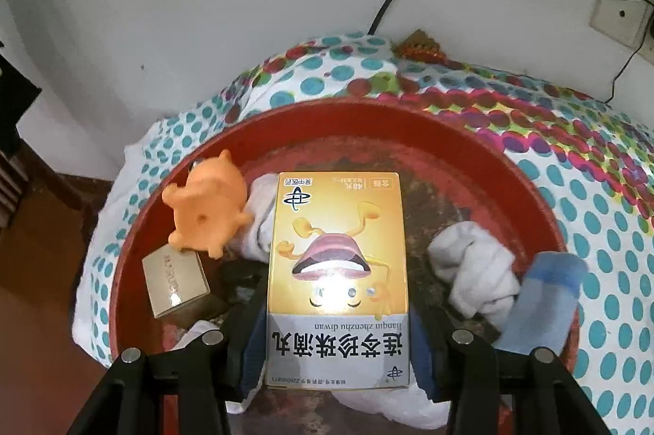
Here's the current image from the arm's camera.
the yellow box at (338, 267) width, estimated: 5.0 cm
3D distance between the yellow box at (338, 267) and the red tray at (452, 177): 17.0 cm
